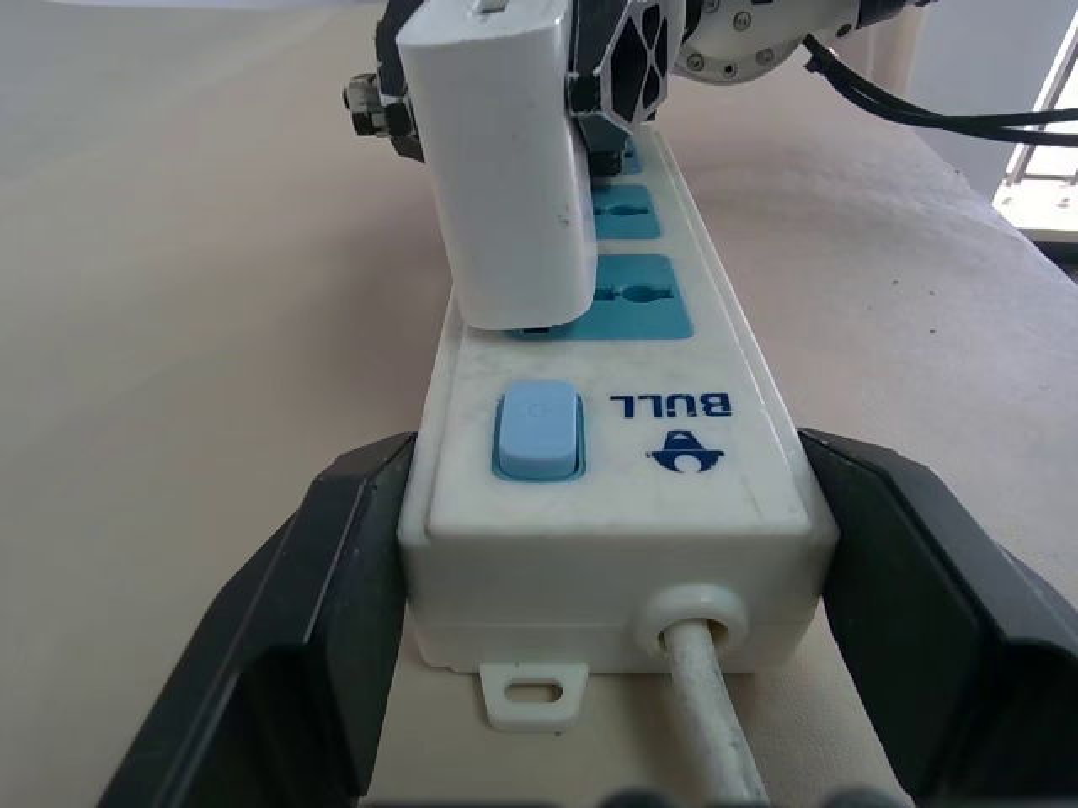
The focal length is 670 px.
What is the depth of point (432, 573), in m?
0.088
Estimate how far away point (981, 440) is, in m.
0.147
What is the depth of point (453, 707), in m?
0.101
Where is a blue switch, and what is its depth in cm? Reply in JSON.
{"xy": [536, 430], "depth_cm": 9.3}
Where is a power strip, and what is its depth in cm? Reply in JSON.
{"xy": [691, 514], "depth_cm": 8.3}
